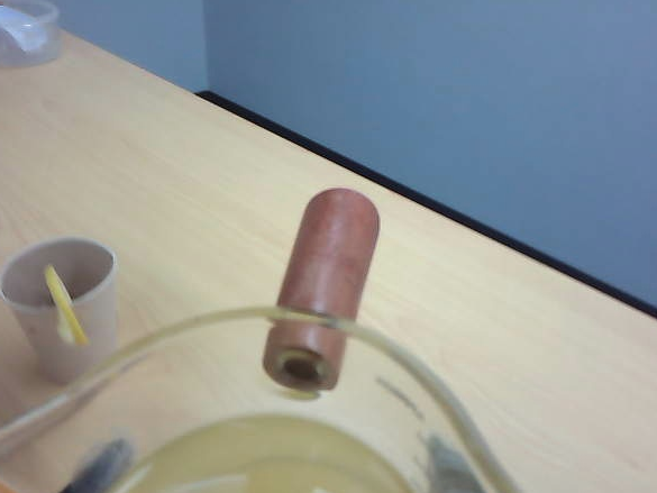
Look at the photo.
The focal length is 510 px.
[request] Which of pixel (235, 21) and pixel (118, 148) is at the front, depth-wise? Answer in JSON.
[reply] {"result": "pixel (118, 148)"}
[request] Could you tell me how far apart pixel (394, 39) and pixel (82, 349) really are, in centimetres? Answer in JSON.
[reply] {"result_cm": 162.6}
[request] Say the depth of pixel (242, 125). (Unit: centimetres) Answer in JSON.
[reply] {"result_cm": 78.8}
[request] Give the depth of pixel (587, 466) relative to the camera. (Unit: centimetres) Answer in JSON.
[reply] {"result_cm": 38.6}
